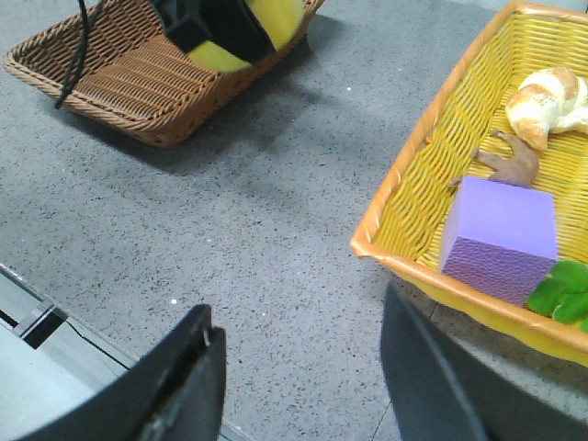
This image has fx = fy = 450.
<question>The purple block at (x=501, y=239): how far in front of the fingers, along the direction the hand points (mm)?</question>
<answer>~167 mm</answer>
<question>The croissant at (x=551, y=100): how far in front of the fingers, along the direction the hand points (mm)?</question>
<answer>~327 mm</answer>
<question>The tape at (x=277, y=20): how far in front of the fingers, along the direction the hand points (mm)?</question>
<answer>~263 mm</answer>
